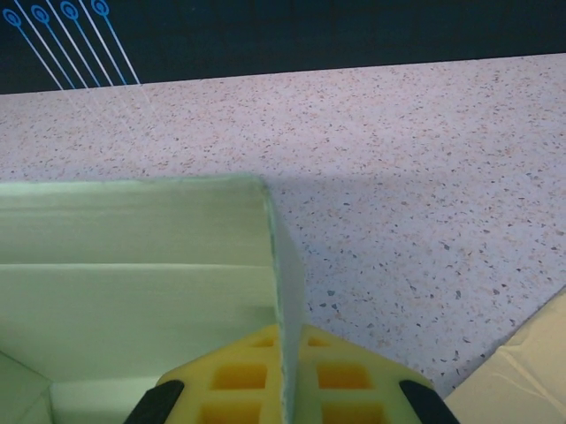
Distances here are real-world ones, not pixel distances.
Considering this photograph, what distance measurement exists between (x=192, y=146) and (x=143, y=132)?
66 mm

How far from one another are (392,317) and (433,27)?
10.74 inches

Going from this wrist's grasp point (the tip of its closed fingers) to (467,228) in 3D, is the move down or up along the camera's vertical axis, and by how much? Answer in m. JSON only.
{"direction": "up", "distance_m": 0.026}

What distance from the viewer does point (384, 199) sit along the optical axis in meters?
0.246

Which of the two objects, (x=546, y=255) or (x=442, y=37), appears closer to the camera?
(x=546, y=255)

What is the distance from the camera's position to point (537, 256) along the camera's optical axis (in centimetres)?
20.1

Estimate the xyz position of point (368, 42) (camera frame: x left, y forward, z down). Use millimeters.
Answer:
(-82, 336, -169)

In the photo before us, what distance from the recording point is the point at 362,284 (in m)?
0.209

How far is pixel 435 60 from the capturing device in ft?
1.114

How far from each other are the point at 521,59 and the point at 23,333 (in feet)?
1.385

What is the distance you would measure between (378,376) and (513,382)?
0.142 m

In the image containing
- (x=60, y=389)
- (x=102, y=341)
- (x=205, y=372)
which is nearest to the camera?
(x=205, y=372)

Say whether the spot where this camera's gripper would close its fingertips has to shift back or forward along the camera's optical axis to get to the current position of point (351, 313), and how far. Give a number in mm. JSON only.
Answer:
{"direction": "forward", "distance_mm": 106}

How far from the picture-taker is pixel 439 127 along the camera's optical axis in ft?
0.926

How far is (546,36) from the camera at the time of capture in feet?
1.014

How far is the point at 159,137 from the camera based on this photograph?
33.6 cm

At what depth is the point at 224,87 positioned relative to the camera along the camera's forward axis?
37.5 centimetres

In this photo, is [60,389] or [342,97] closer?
[60,389]

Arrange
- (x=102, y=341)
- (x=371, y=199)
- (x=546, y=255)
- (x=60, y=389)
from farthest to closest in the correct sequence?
(x=371, y=199)
(x=546, y=255)
(x=60, y=389)
(x=102, y=341)

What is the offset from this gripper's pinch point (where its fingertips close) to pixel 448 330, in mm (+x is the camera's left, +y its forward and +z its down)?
(-87, 91, 27)

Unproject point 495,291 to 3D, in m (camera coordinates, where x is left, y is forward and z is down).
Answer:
(-0.119, 0.193, 0.043)

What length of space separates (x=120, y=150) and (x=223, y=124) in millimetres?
103

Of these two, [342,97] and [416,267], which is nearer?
[416,267]

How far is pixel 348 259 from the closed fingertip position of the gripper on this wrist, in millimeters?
134

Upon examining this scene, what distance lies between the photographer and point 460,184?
243 mm

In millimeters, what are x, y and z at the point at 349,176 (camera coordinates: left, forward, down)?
(-50, 265, -30)

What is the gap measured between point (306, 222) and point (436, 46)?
0.750 feet
